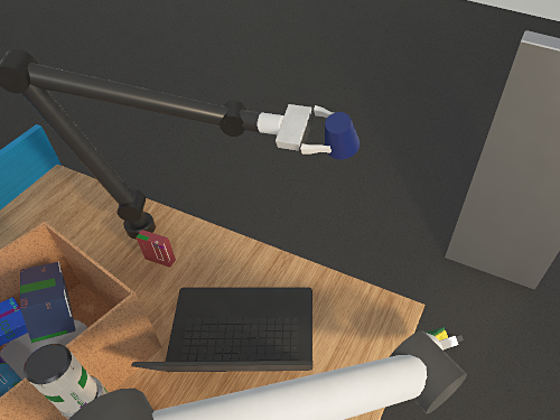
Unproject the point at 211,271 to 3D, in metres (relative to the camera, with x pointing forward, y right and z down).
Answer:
(1.278, -0.175, 0.163)

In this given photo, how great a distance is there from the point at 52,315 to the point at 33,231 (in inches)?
9.48

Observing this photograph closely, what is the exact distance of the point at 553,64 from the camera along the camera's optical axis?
1582mm

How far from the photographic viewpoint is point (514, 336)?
2088 mm

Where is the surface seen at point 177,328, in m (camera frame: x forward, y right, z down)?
(1.151, -0.237, 0.281)

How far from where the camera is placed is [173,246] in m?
1.342

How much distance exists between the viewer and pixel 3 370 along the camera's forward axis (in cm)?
97.3

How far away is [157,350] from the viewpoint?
3.683ft

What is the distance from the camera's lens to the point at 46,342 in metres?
1.134

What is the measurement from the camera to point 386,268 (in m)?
2.394

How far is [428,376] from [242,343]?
52.0 centimetres

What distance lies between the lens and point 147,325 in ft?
3.447

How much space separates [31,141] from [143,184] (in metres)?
1.399

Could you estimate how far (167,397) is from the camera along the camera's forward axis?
3.437 feet

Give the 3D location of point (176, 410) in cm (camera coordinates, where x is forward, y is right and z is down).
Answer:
(53.9, -11.5, 22.4)
